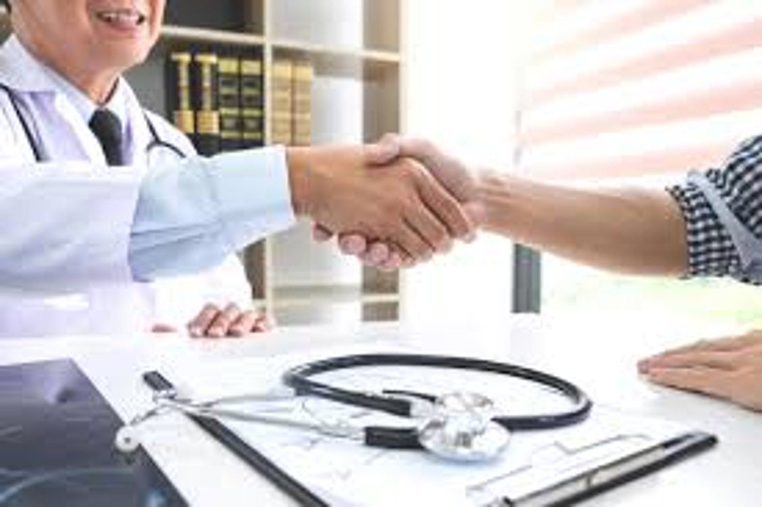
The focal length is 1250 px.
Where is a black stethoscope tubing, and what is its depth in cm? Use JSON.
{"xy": [405, 406], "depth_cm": 77.9}
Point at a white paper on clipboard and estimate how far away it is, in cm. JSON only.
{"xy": [421, 469], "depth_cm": 69.4}
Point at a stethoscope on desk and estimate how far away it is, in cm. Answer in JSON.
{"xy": [435, 415], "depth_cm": 74.0}
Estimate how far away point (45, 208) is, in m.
1.133
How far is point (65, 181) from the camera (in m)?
1.144
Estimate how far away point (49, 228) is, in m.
1.124
